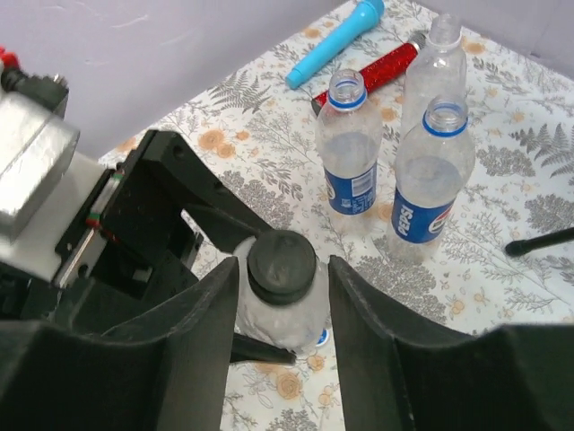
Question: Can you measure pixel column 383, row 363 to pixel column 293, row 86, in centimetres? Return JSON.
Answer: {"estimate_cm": 59.9}

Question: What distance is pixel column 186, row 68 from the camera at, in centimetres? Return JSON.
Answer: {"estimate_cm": 66.7}

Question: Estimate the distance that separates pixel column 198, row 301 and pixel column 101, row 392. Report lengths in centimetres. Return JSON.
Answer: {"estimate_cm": 4.8}

